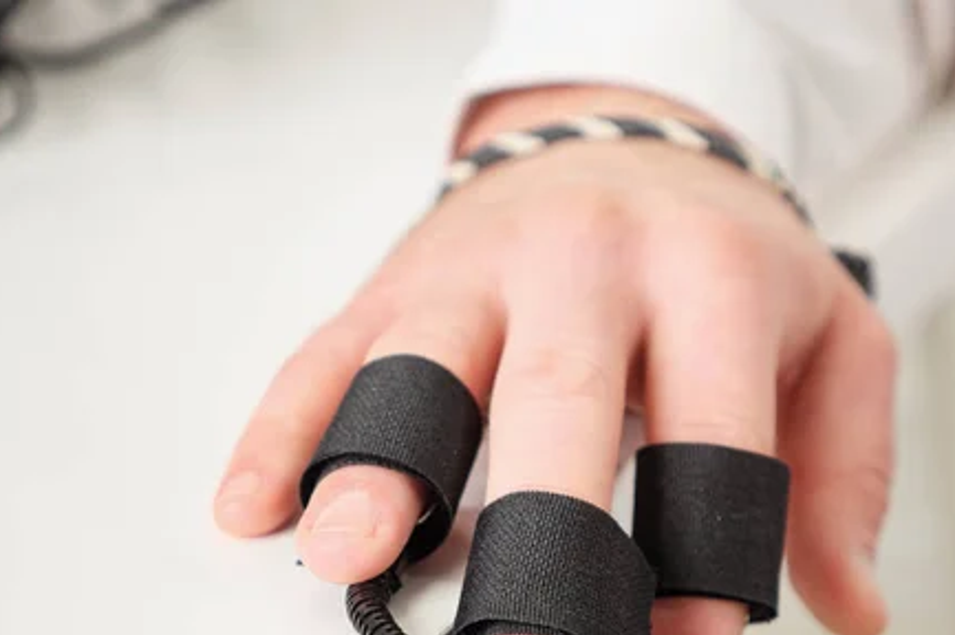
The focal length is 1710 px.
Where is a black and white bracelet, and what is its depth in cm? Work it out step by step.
Pixel: (640, 131)
Edges: (455, 162), (870, 263)
Size in pixels = √((870 − 455)² + (263 − 162)²) = 427 px
Actual size ≈ 7.3 cm
Depth = focal length × actual size / size in pixels = 1710 × 7.3 / 427 = 29.2 cm
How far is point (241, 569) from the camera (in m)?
0.23
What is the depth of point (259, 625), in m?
0.22
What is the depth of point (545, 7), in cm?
32.2
